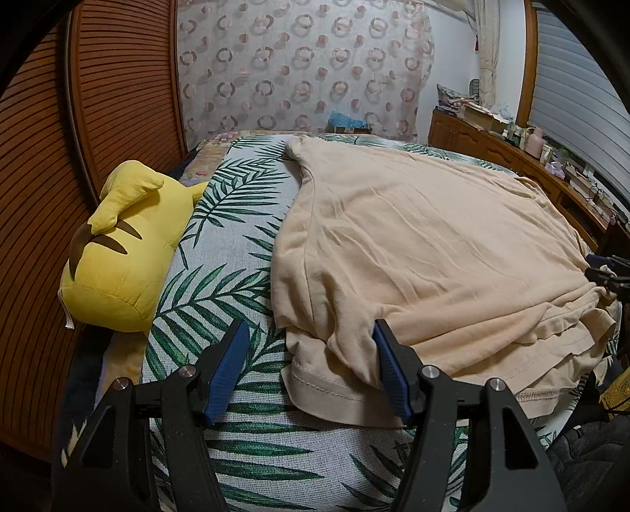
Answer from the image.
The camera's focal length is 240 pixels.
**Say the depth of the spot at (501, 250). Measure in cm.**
16.3

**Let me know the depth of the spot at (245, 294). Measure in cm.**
13.6

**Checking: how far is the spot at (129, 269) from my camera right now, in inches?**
11.5

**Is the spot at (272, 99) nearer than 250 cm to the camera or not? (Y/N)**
Y

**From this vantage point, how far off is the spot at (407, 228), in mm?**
165

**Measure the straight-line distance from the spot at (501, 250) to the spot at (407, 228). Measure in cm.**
9.7

